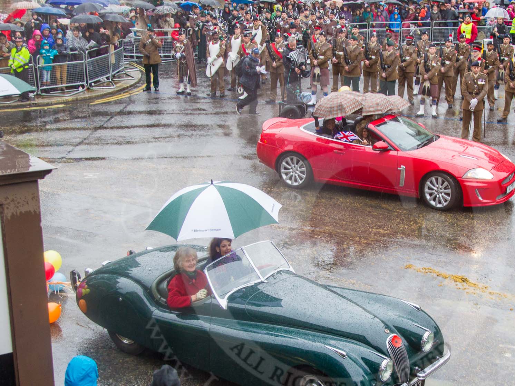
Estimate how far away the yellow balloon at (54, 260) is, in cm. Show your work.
Opposite edges: (44, 251), (61, 266)
Actual size ≈ 28.7 cm
Size in pixels = sqrt((61 - 44)^2 + (266 - 251)^2) = 23 px
Focal length ≈ 650 px
Distance from the camera = focal length * actual size / size in pixels = 650 * 28.7 / 23 = 811.1 cm
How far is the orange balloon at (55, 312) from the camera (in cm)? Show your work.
Opposite edges: (51, 302), (53, 323)
Actual size ≈ 23.9 cm
Size in pixels = sqrt((53 - 51)^2 + (323 - 302)^2) = 21 px
Distance from the camera = focal length * actual size / size in pixels = 650 * 23.9 / 21 = 739.8 cm
